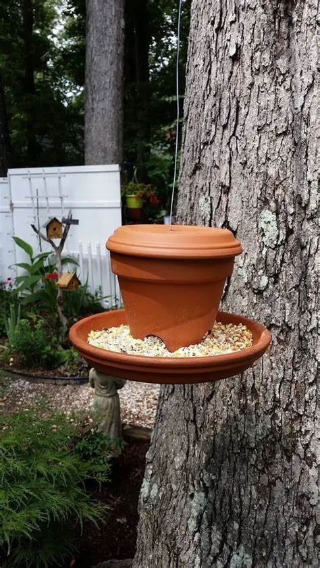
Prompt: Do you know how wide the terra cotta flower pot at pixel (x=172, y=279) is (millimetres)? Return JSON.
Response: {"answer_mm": 149}

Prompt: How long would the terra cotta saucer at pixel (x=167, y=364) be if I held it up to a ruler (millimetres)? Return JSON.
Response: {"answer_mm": 227}

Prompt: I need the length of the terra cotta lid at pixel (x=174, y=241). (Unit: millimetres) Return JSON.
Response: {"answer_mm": 169}

